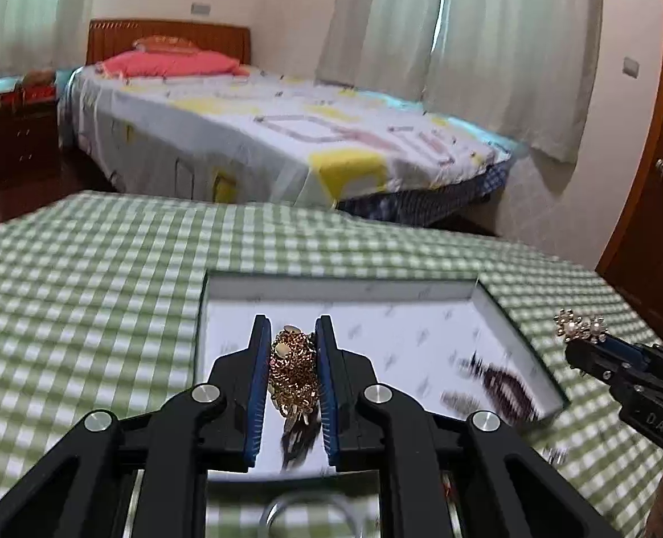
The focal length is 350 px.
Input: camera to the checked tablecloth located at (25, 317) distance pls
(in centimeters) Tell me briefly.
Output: Estimated at 24.9 cm.
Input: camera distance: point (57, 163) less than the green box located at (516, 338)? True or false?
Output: false
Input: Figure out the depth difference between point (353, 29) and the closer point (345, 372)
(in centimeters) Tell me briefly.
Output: It's 170.4 cm deeper.
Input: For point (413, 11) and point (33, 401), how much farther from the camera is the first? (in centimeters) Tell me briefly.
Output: My estimate is 133.4 cm.
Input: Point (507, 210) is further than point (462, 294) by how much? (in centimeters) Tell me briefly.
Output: 129.0 cm.
